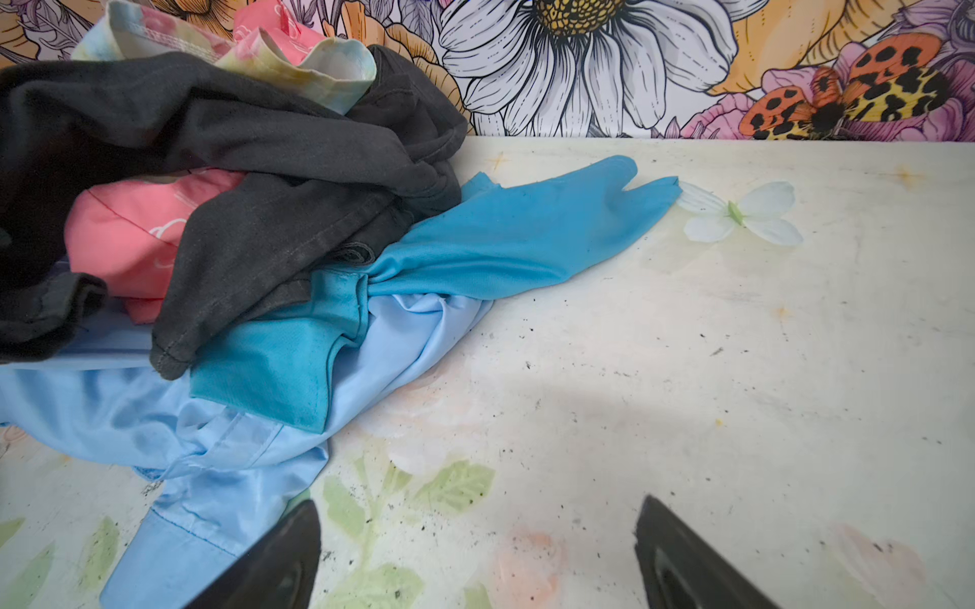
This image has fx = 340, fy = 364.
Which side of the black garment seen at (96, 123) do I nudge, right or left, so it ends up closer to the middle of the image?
left
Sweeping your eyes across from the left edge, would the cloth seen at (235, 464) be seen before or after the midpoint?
before
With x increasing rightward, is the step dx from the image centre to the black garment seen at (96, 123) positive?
no
